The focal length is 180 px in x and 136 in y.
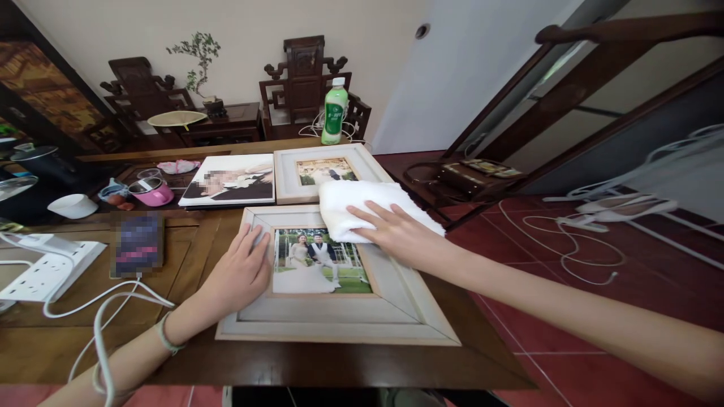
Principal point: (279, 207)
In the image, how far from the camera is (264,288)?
236 mm

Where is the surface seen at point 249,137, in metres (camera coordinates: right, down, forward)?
(-0.176, -0.552, 1.073)

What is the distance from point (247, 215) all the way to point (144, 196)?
30.3 cm

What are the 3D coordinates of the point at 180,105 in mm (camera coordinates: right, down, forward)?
(-689, -939, 1254)

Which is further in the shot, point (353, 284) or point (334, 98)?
point (334, 98)

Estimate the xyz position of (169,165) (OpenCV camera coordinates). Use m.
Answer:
(-0.386, -0.196, 0.636)

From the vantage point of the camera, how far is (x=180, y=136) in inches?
40.72

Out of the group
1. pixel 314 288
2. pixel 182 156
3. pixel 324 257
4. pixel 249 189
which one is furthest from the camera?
pixel 182 156

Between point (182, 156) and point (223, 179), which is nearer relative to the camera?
point (223, 179)

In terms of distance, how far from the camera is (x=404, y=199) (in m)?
0.323

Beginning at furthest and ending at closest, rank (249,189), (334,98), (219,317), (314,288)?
(334,98) → (249,189) → (314,288) → (219,317)

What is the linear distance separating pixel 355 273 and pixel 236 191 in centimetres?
30.0

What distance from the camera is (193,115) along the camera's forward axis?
1.039 meters

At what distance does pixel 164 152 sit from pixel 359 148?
0.716 meters

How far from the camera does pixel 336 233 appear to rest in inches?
10.63

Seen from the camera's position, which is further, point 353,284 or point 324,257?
point 324,257

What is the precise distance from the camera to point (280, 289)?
254mm

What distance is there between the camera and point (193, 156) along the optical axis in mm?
692

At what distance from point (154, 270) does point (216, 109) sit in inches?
45.98

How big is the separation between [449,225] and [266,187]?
131.1 cm

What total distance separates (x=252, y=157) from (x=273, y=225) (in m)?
0.298

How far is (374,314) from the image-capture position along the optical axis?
21.3cm

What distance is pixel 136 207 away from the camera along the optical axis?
524 mm
